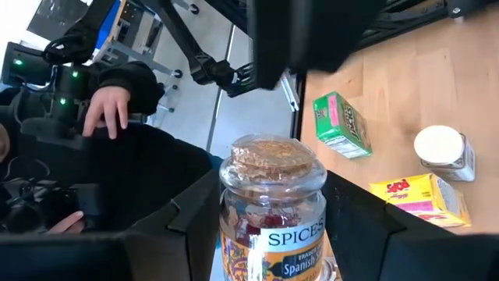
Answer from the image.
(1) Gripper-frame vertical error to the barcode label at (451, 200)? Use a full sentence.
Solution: The gripper's vertical error to the barcode label at (451, 200), expressed in its own frame, is 4.1 inches down.
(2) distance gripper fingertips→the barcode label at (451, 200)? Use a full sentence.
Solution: The separation between the fingertips and the barcode label at (451, 200) measures 10.7 inches.
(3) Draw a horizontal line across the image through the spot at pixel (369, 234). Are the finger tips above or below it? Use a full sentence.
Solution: In the image, the finger tips are above the spot at pixel (369, 234).
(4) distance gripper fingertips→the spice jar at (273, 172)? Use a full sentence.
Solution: The separation between the fingertips and the spice jar at (273, 172) measures 1.2 inches.
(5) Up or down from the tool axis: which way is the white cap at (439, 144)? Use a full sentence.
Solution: In the tool frame, pointing straight at the white cap at (439, 144) requires the gripper to move down.
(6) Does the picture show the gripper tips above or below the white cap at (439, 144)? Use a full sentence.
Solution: In the picture, the gripper tips are below the white cap at (439, 144).
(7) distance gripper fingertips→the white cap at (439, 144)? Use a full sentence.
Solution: The separation between the fingertips and the white cap at (439, 144) measures 10.5 inches.
